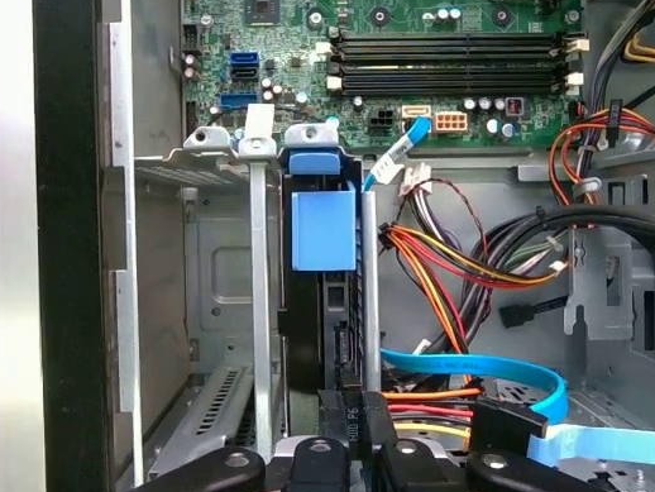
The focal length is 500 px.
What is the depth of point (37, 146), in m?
0.148
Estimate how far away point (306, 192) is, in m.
0.166
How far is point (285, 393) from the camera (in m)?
0.171
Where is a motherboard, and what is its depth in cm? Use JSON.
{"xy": [355, 18], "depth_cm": 30.6}
